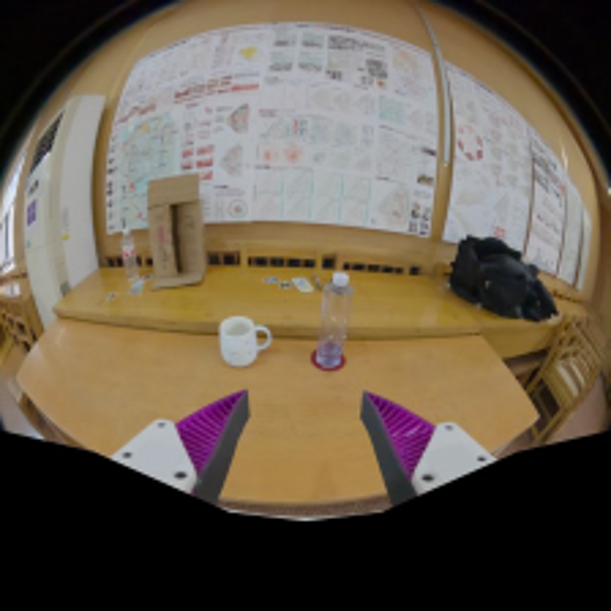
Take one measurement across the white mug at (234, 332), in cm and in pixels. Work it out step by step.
Actual size ≈ 10.5 cm
Edge pixels: (223, 321), (254, 352)
Apparent size = √((254 − 223)² + (352 − 321)²) = 44 px
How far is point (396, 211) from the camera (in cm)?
97.0
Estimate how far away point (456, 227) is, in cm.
100.5
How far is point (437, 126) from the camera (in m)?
0.754
